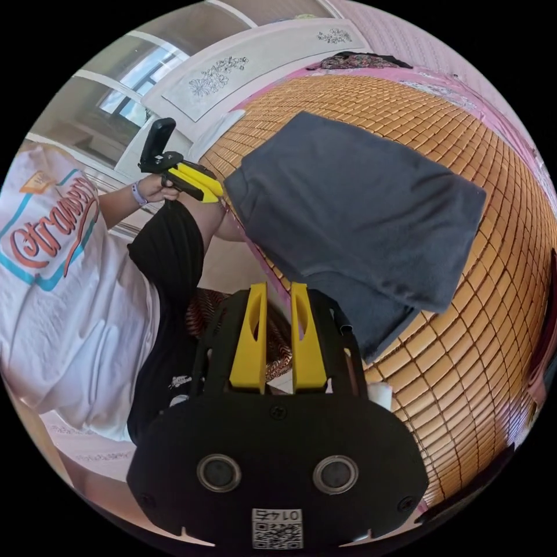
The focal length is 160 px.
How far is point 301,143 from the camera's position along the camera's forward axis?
265 mm

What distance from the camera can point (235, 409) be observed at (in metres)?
0.04

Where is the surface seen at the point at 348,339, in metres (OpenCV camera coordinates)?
(0.036, 0.028, 0.075)

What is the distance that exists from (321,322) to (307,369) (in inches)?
1.08

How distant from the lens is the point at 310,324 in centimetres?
8.2

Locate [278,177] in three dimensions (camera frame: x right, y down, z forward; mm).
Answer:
(2, -196, 269)

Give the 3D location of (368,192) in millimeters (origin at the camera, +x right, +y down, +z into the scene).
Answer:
(126, -124, 185)

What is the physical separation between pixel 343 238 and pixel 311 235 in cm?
4.3

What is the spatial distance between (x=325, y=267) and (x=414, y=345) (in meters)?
0.14

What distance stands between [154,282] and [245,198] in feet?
0.81

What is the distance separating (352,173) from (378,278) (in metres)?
0.17

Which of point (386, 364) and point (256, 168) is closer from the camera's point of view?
point (386, 364)

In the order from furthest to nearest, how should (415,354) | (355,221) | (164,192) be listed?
1. (164,192)
2. (355,221)
3. (415,354)

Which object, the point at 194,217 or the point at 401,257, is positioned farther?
the point at 194,217

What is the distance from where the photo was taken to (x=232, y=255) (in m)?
1.04

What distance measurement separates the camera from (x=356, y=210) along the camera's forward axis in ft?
0.62

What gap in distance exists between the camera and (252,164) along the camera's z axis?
31.8 centimetres

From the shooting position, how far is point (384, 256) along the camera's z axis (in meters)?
0.16

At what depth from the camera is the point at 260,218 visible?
0.27 m

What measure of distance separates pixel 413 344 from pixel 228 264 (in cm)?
103.5

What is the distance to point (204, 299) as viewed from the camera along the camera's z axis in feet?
1.43

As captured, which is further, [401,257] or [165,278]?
[165,278]

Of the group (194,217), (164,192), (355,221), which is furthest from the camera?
(194,217)
